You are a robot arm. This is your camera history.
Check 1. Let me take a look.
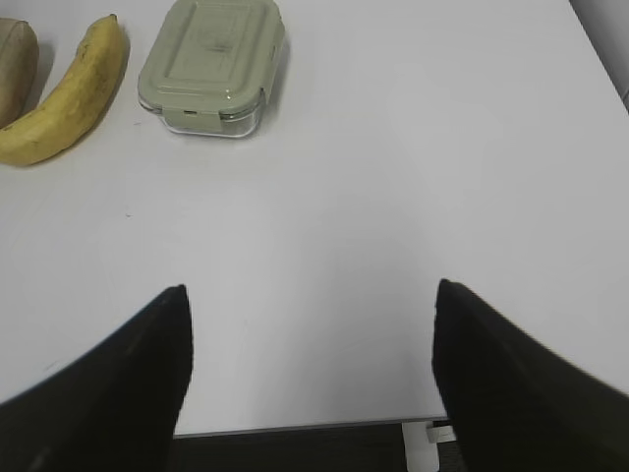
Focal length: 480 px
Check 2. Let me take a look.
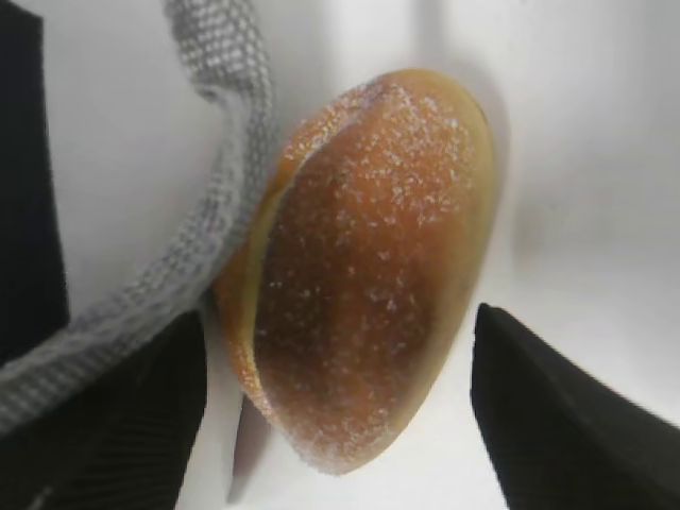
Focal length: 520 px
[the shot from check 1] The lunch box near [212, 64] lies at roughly 39.1cm from the camera.
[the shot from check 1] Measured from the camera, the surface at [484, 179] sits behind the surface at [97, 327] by 5.2cm.
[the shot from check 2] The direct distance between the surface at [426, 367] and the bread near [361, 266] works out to 3.2cm.
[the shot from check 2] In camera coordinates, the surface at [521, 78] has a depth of 15.1cm.
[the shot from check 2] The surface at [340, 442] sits 12.4cm from the camera.
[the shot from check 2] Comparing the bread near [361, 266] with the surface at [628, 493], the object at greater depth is the bread near [361, 266].
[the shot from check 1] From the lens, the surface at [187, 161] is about 41.5cm away.
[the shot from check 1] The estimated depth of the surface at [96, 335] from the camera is 33.9cm.
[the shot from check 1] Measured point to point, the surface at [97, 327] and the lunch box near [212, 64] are 21.9cm apart.
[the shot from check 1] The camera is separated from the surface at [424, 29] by 49.1cm.
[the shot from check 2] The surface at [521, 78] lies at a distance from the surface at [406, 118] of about 5.2cm.
